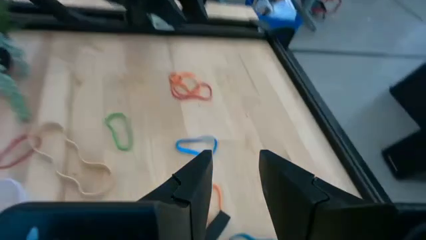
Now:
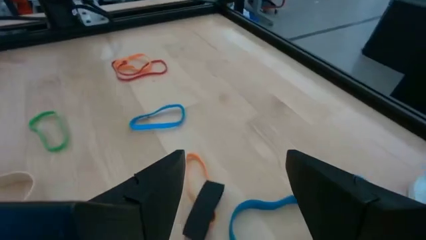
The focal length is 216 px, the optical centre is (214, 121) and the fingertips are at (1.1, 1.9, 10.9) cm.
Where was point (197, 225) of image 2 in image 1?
out of view
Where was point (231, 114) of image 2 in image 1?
[250, 158]
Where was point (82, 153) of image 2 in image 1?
[140, 157]
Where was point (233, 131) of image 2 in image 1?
[247, 174]
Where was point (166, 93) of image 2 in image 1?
[206, 122]
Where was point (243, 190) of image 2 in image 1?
[241, 224]
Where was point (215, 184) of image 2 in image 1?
[224, 215]
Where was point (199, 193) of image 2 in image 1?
[213, 219]
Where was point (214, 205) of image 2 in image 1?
[221, 232]
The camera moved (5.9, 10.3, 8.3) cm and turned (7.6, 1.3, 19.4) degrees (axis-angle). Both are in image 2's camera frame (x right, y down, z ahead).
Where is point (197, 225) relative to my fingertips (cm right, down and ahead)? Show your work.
Same point in image 1: out of view, so can't triangulate
Depth by eye: about 18.0 cm
Right of the camera = (x - centre x) * depth / focal length = (197 - 214) * 18.0 / 216 = -1.4 cm
Down from the camera = (y - centre y) * depth / focal length = (225 - 121) * 18.0 / 216 = 8.7 cm
From the fingertips = (right, down, depth) - fingertips = (-1.4, 8.7, 18.0) - (1.1, 1.9, 10.9) = (-2.5, 6.8, 7.1) cm
Would closing now pinch that exact spot? no
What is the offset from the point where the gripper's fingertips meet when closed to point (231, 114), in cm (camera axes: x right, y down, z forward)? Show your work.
Same point in image 1: (250, 158)
Lens distortion: small
With the camera's turn undone = (250, 158) rotated by (-7.6, -1.3, -19.4) degrees = (261, 174)
Parallax in y = 174 - 114 = 60 px
Pixels from centre = 174 - 121 = 53 px
Depth = (focal length * move down - pixels from centre * move ahead) / parallax = (216 * 10.3 - 53 * 8.3) / 60 = (2224.8 - 439.9) / 60 = 1784.9 / 60 = 29.7 cm
Right of the camera: about 2.5 cm
Down from the camera: about -0.9 cm
From the fingertips = (right, down, depth) - fingertips = (2.5, -0.9, 29.7) - (1.1, 1.9, 10.9) = (1.4, -2.8, 18.8) cm
Would closing now pinch that exact spot? no
